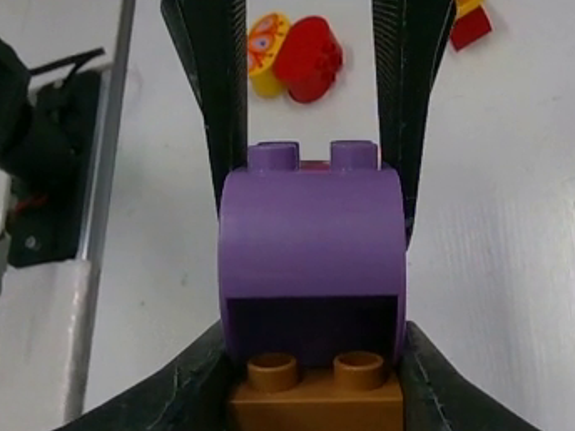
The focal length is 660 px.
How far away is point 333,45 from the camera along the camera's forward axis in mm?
529

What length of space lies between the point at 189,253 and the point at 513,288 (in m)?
0.25

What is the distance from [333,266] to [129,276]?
45.8cm

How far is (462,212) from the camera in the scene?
0.44 metres

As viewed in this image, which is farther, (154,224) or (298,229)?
(154,224)

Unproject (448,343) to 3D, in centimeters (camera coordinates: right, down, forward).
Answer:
(10.2, 8.1, 40.6)

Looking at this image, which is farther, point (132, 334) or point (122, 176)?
point (122, 176)

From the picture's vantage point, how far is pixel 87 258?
1.868 ft

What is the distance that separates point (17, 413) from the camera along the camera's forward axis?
52.8cm

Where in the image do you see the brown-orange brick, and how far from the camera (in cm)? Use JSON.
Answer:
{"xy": [315, 403], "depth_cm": 11.4}

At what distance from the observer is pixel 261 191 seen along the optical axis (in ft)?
0.38

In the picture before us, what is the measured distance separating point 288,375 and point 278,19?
0.47 meters

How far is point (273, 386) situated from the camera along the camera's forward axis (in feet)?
0.39

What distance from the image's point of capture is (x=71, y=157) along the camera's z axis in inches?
23.99

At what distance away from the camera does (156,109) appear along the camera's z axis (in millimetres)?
618

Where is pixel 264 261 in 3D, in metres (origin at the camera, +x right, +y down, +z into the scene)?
(-0.004, 0.008, 0.111)

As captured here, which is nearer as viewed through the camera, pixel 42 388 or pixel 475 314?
pixel 475 314

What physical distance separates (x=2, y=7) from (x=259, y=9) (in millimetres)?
349
